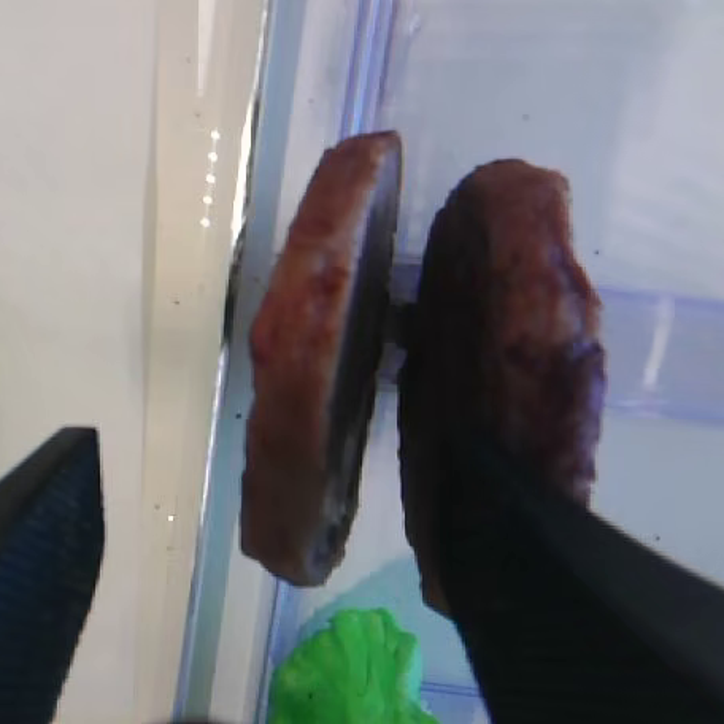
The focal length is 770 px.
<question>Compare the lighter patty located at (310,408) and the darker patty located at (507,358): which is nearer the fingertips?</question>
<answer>It would be the lighter patty.</answer>
